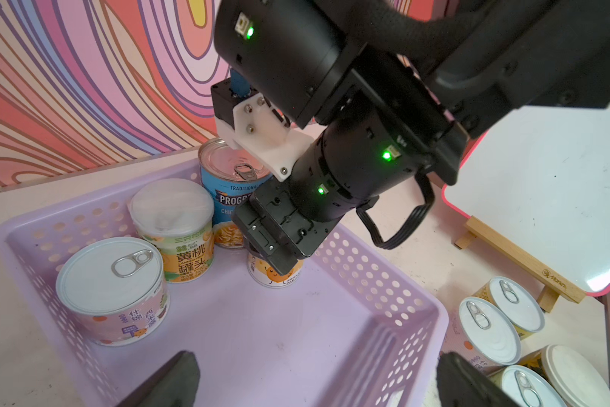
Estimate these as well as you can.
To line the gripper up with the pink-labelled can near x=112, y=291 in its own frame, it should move 17.1cm left and 5.6cm down.
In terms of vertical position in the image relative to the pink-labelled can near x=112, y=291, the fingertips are further down.
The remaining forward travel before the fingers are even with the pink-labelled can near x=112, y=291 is 10.3cm.
